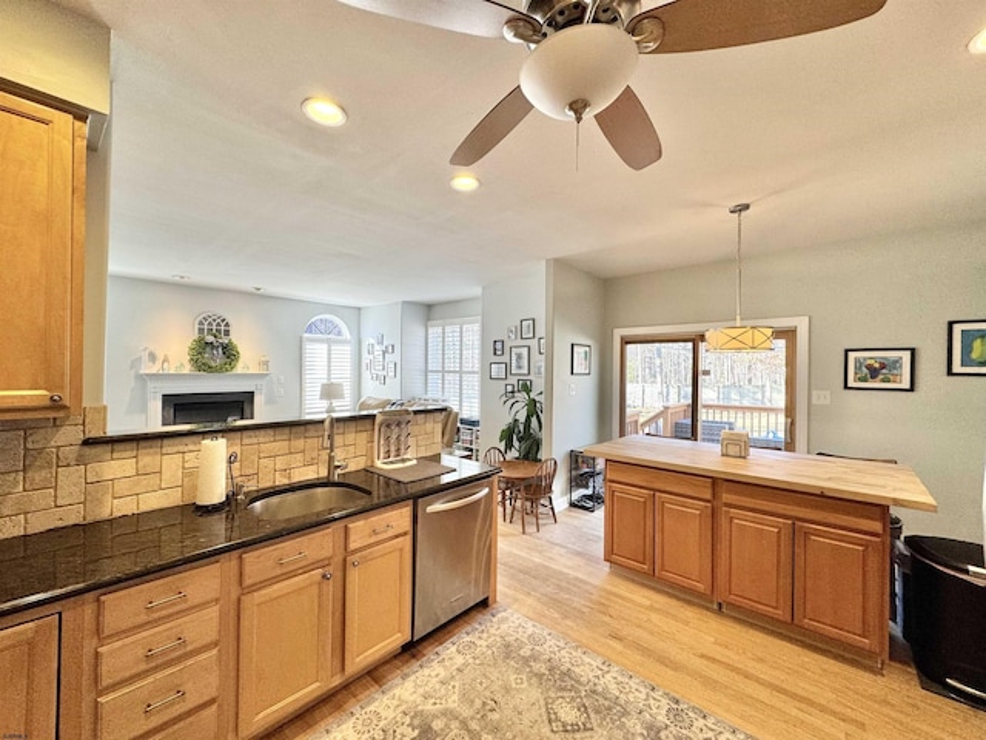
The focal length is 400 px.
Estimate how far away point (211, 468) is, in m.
1.756
